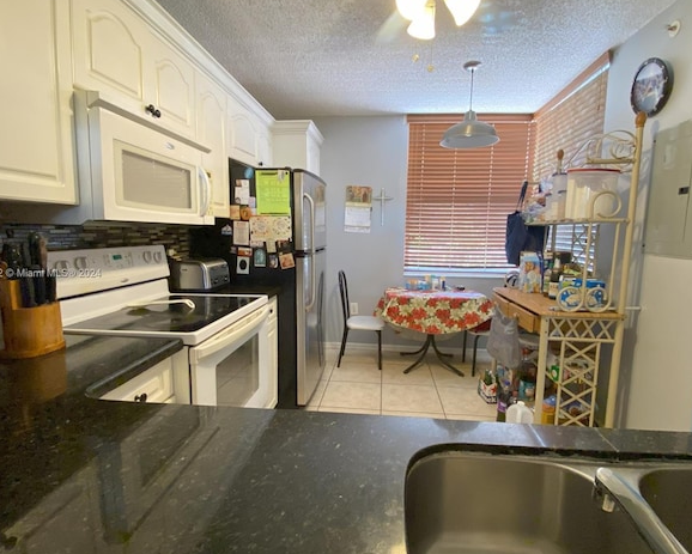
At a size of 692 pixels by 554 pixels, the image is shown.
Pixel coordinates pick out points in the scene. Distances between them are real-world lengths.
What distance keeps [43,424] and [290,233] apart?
1824 mm

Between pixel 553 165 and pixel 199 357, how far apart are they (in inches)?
127

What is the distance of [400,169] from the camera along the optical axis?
144 inches

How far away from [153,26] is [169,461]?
181cm

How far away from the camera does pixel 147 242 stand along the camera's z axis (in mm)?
2078

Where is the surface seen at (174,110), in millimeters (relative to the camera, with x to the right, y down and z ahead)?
(-845, -817, 1771)

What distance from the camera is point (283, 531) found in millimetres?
467

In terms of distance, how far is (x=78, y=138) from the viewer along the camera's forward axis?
122 cm

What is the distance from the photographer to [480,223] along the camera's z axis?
3728 millimetres

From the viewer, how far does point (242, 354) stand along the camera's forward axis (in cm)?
180

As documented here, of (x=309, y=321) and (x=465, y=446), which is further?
(x=309, y=321)

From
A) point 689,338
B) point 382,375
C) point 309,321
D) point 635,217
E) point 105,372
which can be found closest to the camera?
point 105,372

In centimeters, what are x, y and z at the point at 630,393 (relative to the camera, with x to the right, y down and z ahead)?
(160, 65, 214)

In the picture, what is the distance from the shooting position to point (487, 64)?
249 centimetres

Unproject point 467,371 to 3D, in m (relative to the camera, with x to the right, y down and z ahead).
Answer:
(1.11, 0.87, 3.45)

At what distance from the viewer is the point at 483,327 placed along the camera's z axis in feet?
10.9

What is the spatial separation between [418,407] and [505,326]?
0.89 metres

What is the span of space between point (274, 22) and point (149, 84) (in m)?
0.82

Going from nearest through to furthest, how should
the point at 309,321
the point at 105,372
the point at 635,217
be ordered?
the point at 105,372 < the point at 635,217 < the point at 309,321

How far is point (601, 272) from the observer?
2.43 m

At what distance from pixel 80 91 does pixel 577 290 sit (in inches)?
93.6

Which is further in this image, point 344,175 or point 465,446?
point 344,175

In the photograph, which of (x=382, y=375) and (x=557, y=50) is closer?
(x=557, y=50)
